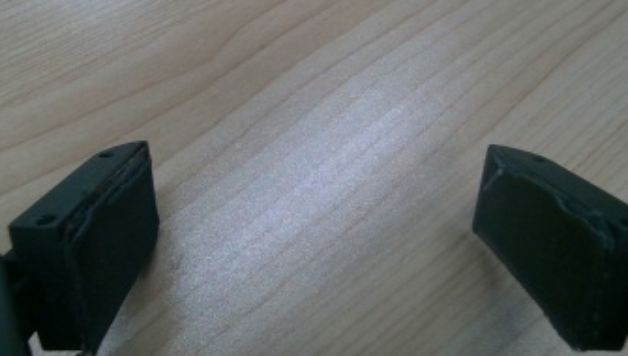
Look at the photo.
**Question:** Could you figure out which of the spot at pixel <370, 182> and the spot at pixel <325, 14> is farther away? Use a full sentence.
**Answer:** In terms of distance to the camera, between the spot at pixel <370, 182> and the spot at pixel <325, 14> the larger belongs to the spot at pixel <325, 14>.

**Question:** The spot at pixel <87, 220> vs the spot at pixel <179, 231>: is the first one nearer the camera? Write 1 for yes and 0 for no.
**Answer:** 1

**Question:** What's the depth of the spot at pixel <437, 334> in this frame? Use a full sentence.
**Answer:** The z-distance from the camera to the spot at pixel <437, 334> is 10.2 cm.

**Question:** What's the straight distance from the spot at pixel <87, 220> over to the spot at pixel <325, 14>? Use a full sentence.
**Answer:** From the spot at pixel <87, 220> to the spot at pixel <325, 14> it is 10.6 cm.

